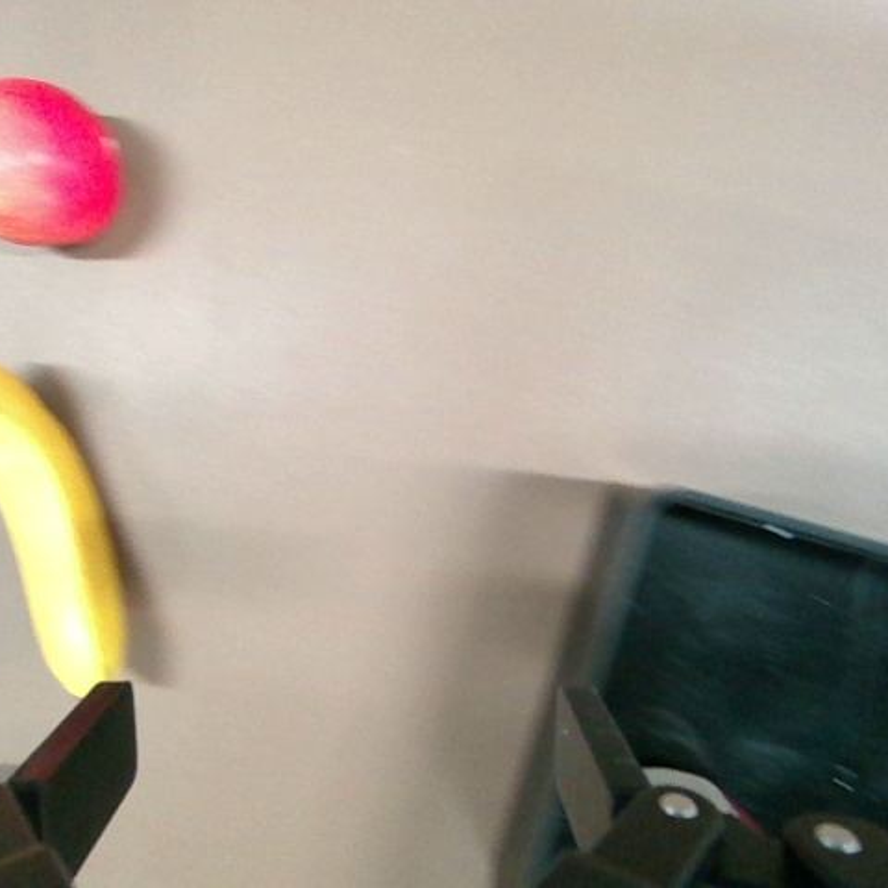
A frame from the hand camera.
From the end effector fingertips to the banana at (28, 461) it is 260 mm.
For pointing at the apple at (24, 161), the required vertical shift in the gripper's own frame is up.
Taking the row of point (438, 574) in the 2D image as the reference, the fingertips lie below it.
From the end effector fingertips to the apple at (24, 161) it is 284 mm.
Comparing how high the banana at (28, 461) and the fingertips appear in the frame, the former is higher.
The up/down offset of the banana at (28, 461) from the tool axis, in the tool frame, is 41 mm up.
